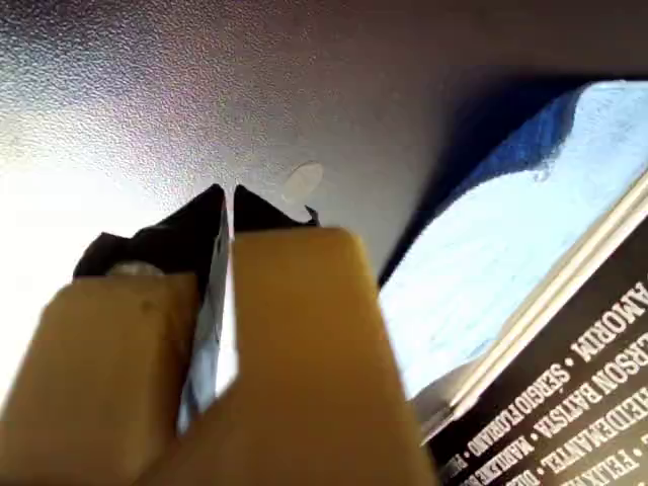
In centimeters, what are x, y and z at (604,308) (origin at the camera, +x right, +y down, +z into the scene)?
(36.6, 7.1, 64.3)

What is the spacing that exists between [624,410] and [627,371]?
0.207 ft

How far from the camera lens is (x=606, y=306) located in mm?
639

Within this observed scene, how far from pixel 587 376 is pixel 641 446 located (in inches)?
4.13

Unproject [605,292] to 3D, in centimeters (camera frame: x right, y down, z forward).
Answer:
(36.1, 5.0, 63.2)

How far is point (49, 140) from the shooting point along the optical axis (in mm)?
141

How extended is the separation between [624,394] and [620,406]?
2.3cm

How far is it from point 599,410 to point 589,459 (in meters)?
0.10

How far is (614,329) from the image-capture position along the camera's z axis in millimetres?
644

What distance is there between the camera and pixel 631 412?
0.67 m

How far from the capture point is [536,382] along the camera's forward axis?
782 millimetres

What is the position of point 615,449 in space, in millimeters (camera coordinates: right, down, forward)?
(421, 270, 713)

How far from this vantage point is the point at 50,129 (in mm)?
138

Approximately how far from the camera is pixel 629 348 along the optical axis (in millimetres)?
637

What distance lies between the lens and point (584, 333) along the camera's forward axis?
680 mm

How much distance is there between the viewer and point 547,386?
0.77 meters
